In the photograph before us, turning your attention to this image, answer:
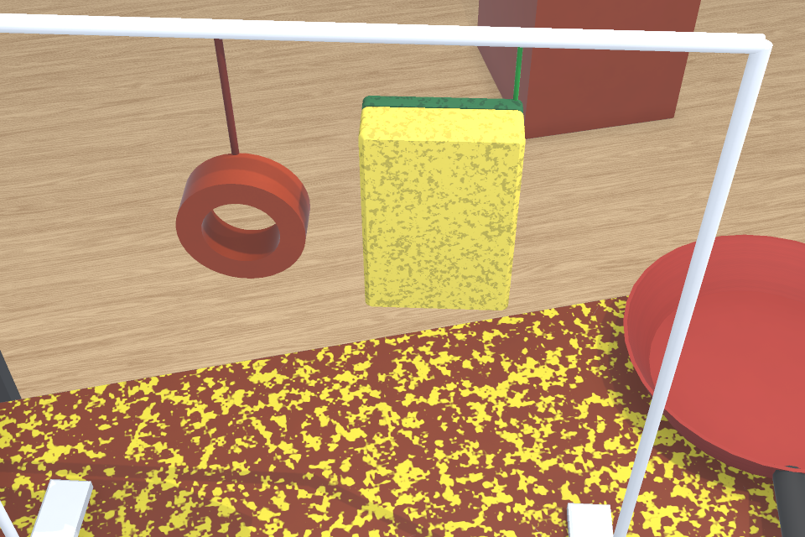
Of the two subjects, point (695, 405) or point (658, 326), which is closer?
point (695, 405)

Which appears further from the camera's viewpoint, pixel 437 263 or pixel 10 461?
pixel 10 461

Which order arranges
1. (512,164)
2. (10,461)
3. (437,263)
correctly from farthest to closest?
(10,461), (437,263), (512,164)

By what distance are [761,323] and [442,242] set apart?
1.748 ft

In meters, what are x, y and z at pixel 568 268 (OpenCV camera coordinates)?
(0.345, -0.001, 2.097)

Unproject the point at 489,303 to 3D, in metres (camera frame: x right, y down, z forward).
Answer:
(0.037, 0.015, 0.427)

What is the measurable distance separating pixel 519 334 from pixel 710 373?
15.6 centimetres

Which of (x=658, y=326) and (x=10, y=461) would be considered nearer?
(x=10, y=461)

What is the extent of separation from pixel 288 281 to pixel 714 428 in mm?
1385

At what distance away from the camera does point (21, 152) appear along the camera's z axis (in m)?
2.370

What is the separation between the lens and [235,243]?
1.410ft

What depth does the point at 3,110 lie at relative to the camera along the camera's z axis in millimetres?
2485

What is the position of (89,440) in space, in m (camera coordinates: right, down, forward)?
(-0.239, 0.132, 0.773)

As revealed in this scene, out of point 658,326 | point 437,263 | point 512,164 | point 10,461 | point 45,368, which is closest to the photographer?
point 512,164

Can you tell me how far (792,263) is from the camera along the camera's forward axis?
0.862 meters

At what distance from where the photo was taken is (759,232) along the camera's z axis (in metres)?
2.172

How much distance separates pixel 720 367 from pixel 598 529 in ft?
0.628

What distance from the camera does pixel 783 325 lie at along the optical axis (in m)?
0.847

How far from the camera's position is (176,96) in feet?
8.277

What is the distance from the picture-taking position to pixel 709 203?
1.347 ft

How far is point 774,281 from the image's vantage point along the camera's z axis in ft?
2.852

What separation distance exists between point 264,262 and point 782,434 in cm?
50.6

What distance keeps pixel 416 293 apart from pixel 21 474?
46.0cm
